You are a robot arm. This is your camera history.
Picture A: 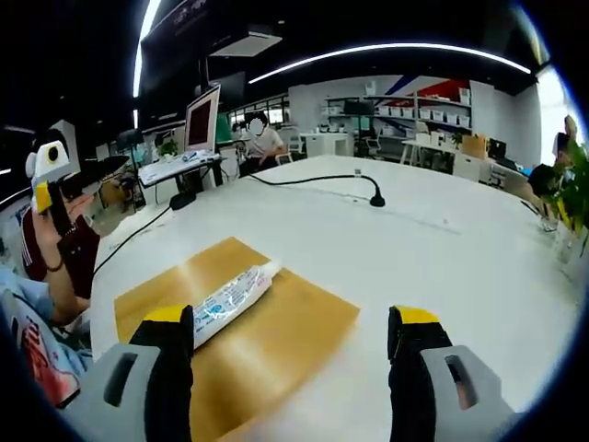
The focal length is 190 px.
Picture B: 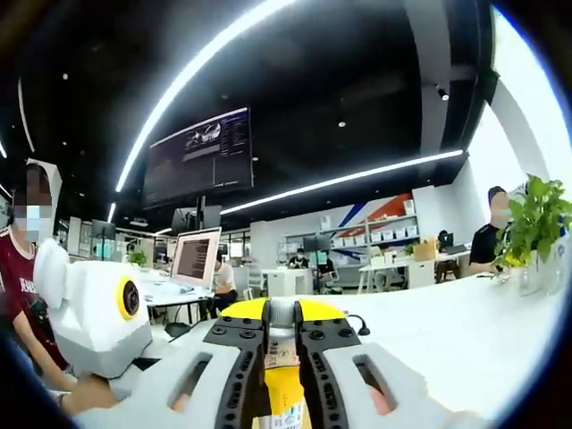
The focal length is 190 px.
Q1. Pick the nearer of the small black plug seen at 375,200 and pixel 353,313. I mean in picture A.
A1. Pixel 353,313

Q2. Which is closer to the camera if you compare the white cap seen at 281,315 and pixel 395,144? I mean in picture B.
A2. The white cap seen at 281,315

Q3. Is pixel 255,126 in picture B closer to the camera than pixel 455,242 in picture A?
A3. No

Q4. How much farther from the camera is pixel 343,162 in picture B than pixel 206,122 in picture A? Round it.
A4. 298 cm

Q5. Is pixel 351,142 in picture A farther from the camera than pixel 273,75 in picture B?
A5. Yes

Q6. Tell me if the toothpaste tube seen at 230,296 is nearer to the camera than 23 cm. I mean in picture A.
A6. Yes

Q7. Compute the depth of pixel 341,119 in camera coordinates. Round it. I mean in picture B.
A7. 217 cm

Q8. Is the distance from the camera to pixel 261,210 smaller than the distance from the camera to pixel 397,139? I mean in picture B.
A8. No

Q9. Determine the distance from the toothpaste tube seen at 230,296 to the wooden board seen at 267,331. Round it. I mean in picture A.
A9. 5 cm

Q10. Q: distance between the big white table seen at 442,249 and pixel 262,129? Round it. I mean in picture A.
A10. 238 cm

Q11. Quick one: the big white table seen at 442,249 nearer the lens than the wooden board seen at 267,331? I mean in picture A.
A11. No

